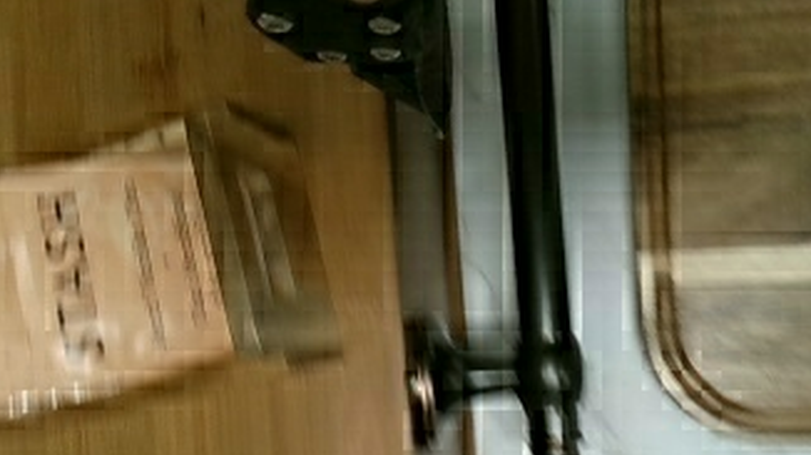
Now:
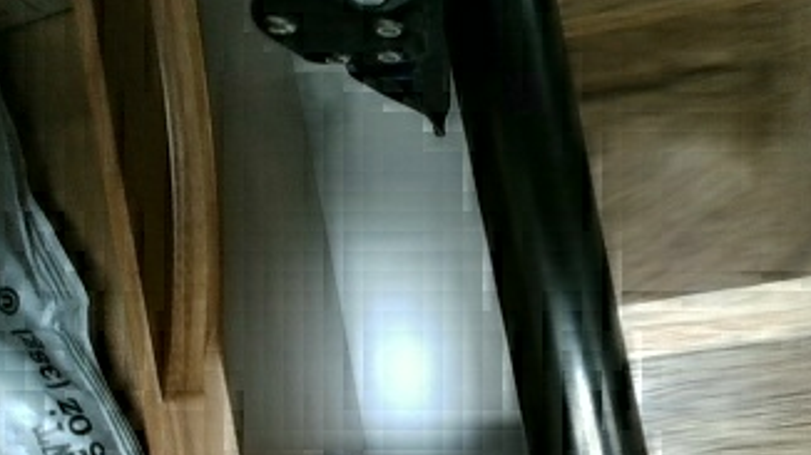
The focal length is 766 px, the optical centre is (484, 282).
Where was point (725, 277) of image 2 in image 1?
[763, 242]
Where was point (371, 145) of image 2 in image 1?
[567, 149]
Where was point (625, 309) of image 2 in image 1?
[702, 255]
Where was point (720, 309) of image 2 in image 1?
[758, 260]
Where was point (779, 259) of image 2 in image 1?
[797, 235]
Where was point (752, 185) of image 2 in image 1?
[786, 191]
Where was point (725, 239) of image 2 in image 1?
[766, 221]
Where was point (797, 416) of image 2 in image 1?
[796, 325]
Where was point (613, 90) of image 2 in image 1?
[710, 129]
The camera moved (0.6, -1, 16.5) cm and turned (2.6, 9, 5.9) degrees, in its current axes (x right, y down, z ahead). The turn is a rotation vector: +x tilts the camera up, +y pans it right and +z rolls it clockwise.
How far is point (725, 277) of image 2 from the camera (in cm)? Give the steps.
Match in image 1: (763, 242)
Lens distortion: small
Without the rotation = (763, 242) rotated by (-2.6, -9, -5.9) degrees = (629, 257)
Parallax in x = 629 - 725 = -96 px
Pixels from centre = 629 - 484 = 145 px
Depth = (focal length * move right - pixels from centre * move ahead) / parallax = (766 * 0.6 - 145 * 16.5) / (-96) = (459.6 - 2392.5) / (-96) = -1932.9 / (-96) = 20.1 cm
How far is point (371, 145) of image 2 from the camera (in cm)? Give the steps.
Match in image 1: (567, 149)
Lens distortion: small
Without the rotation = (567, 149) rotated by (-2.6, -9, -5.9) degrees = (434, 183)
Parallax in x = 434 - 371 = 63 px
Pixels from centre = 434 - 484 = -50 px
Depth = (focal length * move right - pixels from centre * move ahead) / parallax = (766 * 0.6 - (-50) * 16.5) / 63 = (459.6 - (-825)) / 63 = 1284.6 / 63 = 20.4 cm
